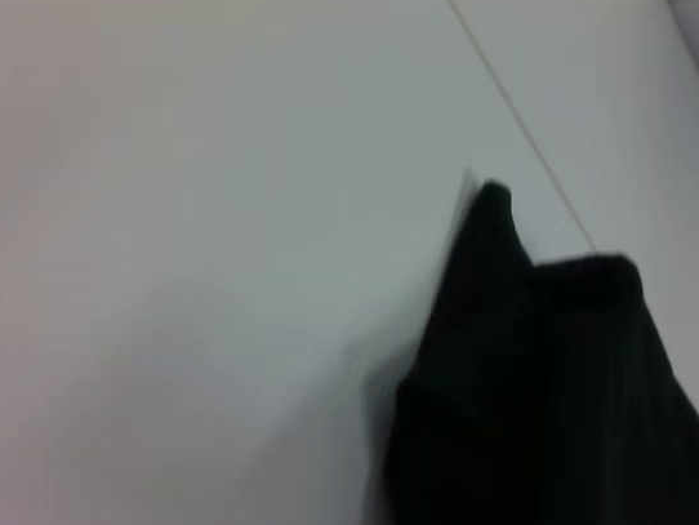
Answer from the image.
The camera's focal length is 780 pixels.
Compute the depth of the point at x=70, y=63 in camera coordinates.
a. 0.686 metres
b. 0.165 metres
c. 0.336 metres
b. 0.165 metres
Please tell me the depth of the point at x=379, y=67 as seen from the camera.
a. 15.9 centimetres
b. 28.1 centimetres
b. 28.1 centimetres
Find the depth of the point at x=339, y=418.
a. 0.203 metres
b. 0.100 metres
a. 0.203 metres
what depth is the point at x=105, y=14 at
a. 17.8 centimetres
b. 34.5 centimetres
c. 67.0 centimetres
a. 17.8 centimetres
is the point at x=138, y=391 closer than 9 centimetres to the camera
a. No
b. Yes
a. No
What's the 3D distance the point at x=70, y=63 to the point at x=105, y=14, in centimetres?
1.9 centimetres
